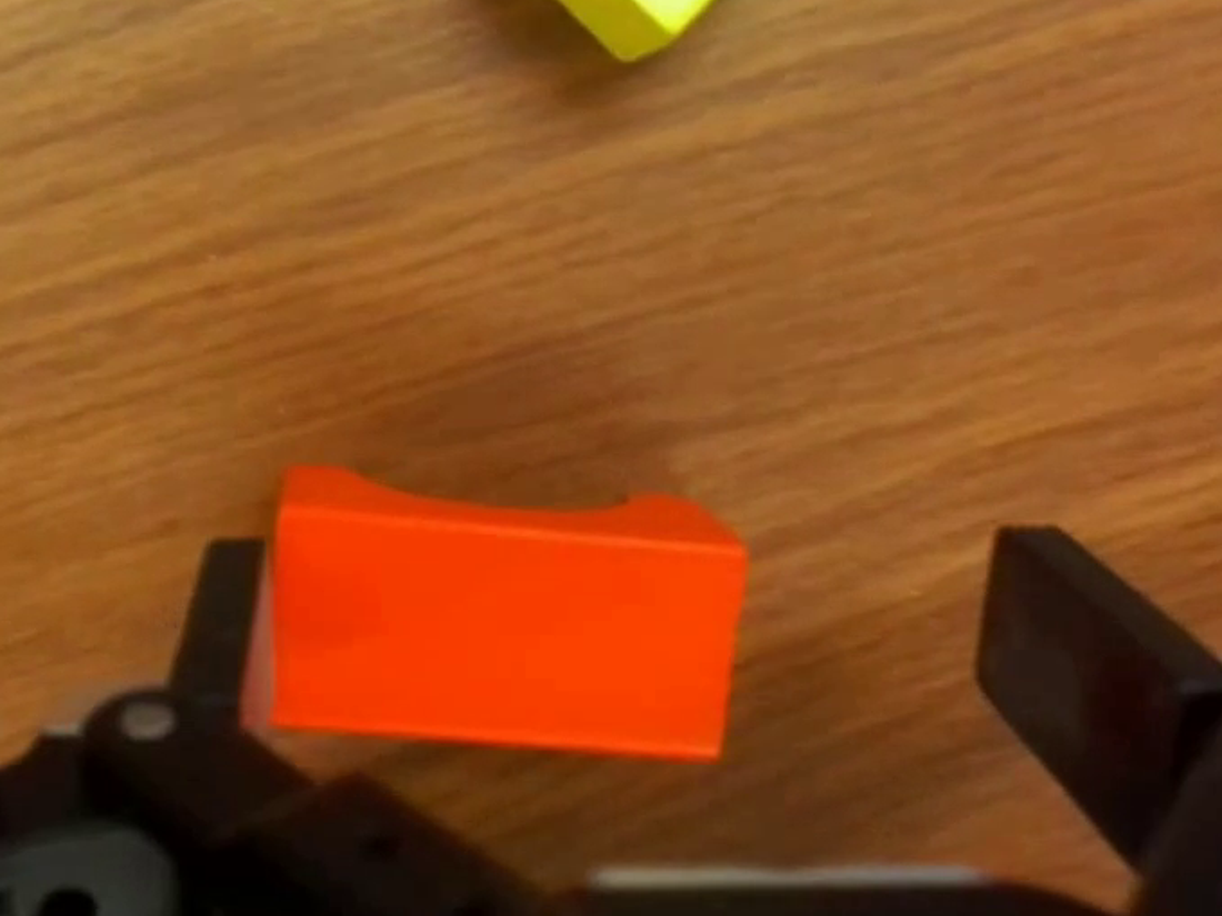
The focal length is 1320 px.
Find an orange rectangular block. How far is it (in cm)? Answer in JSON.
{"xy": [477, 625], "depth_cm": 16.5}
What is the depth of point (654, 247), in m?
0.189
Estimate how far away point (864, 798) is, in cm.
20.3
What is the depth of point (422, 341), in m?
0.190
